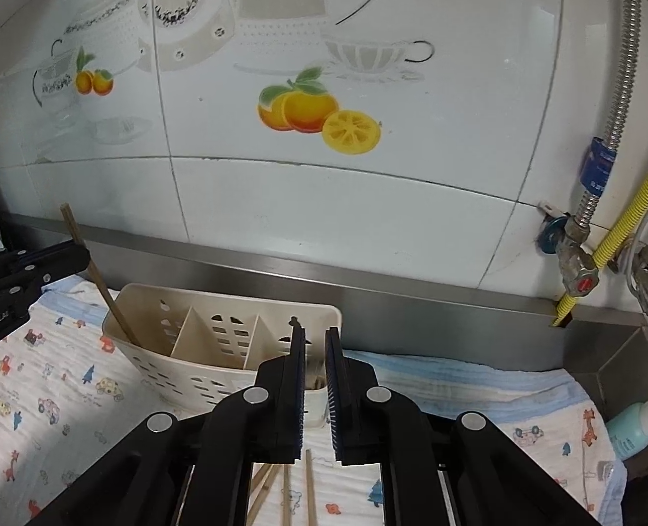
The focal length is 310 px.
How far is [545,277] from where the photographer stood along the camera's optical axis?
27.8cm

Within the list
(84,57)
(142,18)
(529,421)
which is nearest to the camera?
(142,18)

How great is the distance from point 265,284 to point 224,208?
0.090 m

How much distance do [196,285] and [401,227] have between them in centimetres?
24.1

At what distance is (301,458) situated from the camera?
270 mm

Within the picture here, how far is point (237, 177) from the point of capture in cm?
27.3

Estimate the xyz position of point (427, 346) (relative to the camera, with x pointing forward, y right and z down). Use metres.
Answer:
(0.343, 0.123, 0.099)

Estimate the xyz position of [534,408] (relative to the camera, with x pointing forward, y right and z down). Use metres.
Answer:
(0.299, 0.275, 0.188)

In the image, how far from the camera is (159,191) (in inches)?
11.77

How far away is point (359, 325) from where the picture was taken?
1.112 feet

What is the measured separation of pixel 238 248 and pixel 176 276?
0.302ft

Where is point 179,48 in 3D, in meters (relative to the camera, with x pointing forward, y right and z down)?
(0.194, -0.120, -0.181)

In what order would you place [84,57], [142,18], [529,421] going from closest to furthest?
[142,18], [84,57], [529,421]

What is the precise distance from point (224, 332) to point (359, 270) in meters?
0.149

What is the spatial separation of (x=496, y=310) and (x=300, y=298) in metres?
0.212

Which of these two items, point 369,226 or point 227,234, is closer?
point 369,226

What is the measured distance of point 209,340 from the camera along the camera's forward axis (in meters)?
0.280

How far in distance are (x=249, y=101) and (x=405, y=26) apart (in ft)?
0.448

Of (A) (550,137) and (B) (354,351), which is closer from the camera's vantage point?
(A) (550,137)

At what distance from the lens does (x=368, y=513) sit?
22.6 centimetres

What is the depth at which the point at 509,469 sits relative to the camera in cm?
4.9

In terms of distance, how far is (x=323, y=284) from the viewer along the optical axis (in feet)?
1.012

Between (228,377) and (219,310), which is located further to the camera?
(219,310)
